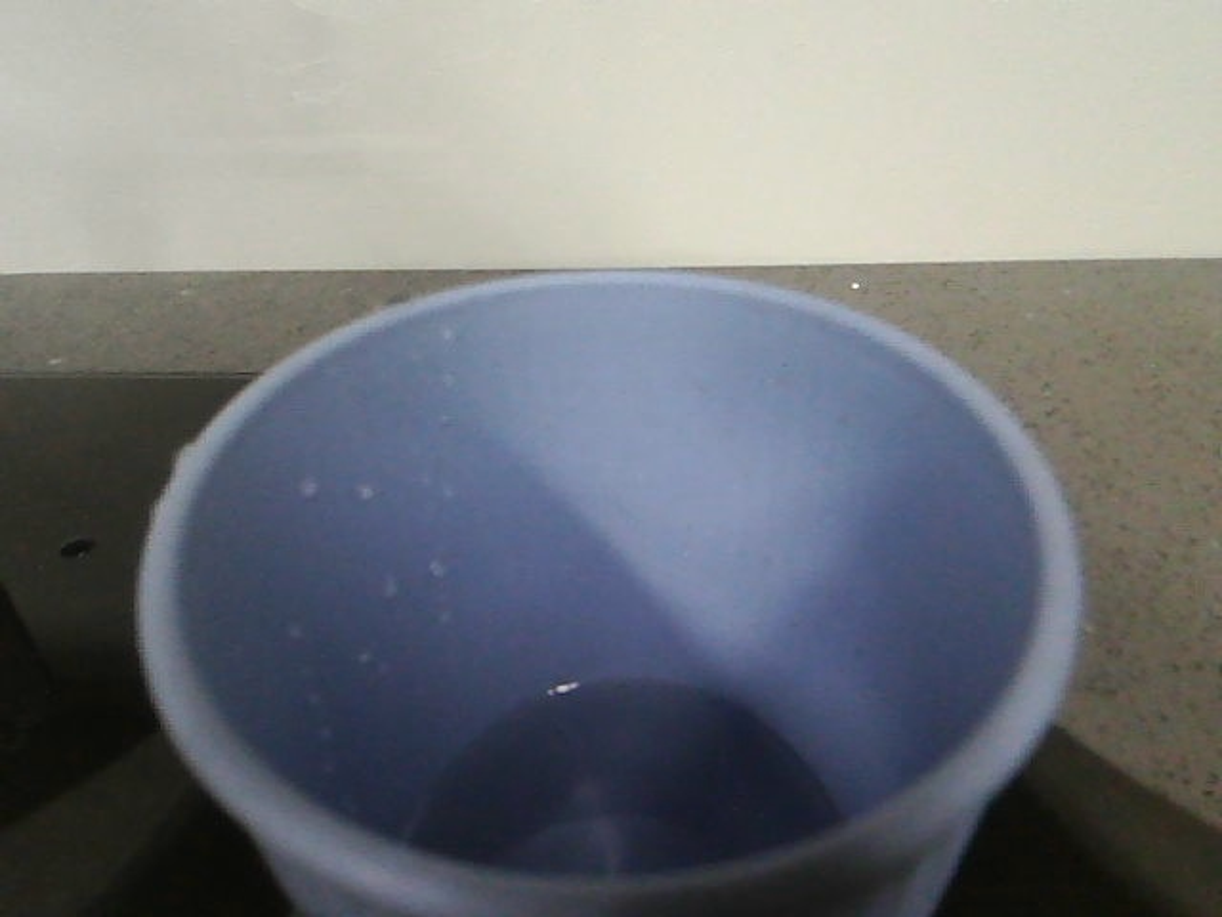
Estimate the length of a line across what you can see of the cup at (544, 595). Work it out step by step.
Actual size ~ 7.0 cm
Edge pixels: (140, 595), (1079, 595)
Size in pixels = 1079 - 140 = 939 px
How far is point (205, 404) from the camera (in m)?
0.323
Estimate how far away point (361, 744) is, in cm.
10.4
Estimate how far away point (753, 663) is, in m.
0.122
